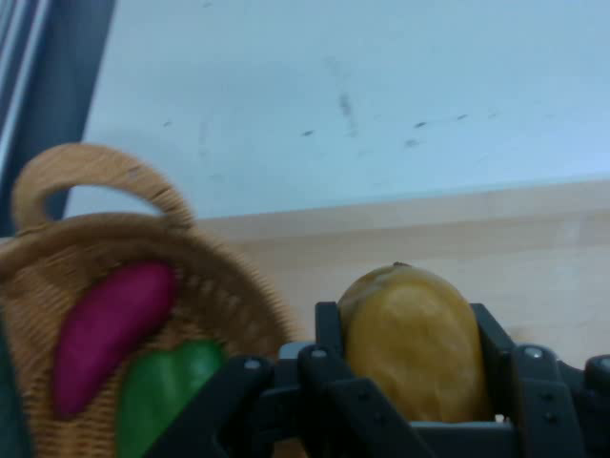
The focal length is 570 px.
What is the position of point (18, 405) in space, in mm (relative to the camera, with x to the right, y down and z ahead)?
(-161, 100, 326)

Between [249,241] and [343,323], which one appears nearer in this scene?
[343,323]

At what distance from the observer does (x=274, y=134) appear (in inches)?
17.14

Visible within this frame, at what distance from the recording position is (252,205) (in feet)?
1.376

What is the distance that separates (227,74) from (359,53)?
105 mm

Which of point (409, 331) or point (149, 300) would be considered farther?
point (149, 300)

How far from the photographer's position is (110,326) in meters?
0.347

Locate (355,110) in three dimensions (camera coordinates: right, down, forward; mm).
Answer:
(37, -88, 431)

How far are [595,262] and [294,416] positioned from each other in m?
0.301

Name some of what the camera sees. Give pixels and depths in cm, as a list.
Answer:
- yellow-orange fruit (412, 345): 14.6 cm

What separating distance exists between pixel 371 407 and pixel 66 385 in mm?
300

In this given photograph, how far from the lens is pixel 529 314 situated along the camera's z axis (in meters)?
0.364

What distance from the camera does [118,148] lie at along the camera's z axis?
450 millimetres

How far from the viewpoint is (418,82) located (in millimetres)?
430

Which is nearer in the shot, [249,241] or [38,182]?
[38,182]

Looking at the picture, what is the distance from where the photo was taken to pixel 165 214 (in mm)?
320

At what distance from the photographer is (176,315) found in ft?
1.219

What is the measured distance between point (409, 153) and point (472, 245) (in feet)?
0.266
